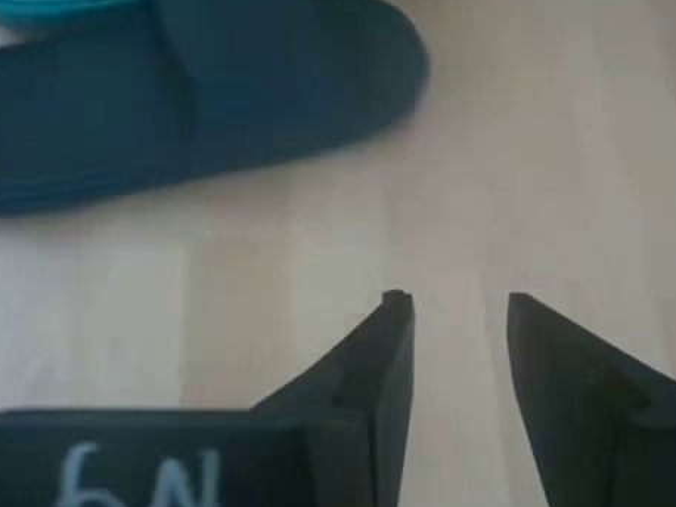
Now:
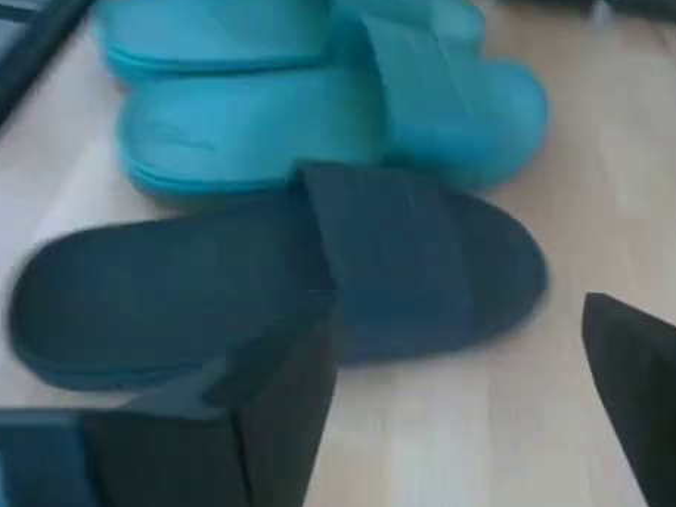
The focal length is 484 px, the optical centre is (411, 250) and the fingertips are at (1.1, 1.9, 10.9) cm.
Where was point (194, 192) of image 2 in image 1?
[43, 13]
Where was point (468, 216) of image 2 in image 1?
[343, 14]
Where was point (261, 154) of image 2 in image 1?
out of view
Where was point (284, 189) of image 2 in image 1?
[136, 6]
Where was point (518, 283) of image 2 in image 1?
[400, 81]
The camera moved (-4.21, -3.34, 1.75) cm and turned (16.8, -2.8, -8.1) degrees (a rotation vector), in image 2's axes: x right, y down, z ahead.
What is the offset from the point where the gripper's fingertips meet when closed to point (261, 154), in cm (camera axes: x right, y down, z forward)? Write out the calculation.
Match in image 1: out of view, so can't triangulate
Estimated depth ≈ 26.3 cm
Right of the camera = (x − centre x) × depth / focal length = (261 − 411) × 26.3 / 484 = -8.2 cm
Down from the camera = (y − centre y) × depth / focal length = (154 − 250) × 26.3 / 484 = -5.2 cm
Offset = (right, down, depth) − fingertips = (-8.2, -5.2, 26.3) − (1.1, 1.9, 10.9) = (-9.3, -7.1, 15.4) cm
Between the fingers? no
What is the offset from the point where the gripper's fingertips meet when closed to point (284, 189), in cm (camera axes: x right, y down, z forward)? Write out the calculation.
Match in image 1: (136, 6)
Lens distortion: small
Corrected for the turn = (136, 6) rotated by (-16.8, 2.8, 8.1) degrees = (215, 139)
Parallax in x = 215 − 284 = -69 px
Pixels from centre = 215 − 411 = -196 px
Depth = (focal length × move right − pixels from centre × move ahead) / parallax = (484 × (-4.21) − (-196) × 1.75) / (-69) = (-2037.64 − (-343)) / (-69) = -1694.64 / (-69) = 24.6 cm
Right of the camera = (x − centre x) × depth / focal length = (284 − 411) × 24.6 / 484 = -6.5 cm
Down from the camera = (y − centre y) × depth / focal length = (189 − 250) × 24.6 / 484 = -3.1 cm
Offset = (right, down, depth) − fingertips = (-6.5, -3.1, 24.6) − (1.1, 1.9, 10.9) = (-7.6, -5.0, 13.7) cm
Between the fingers? no
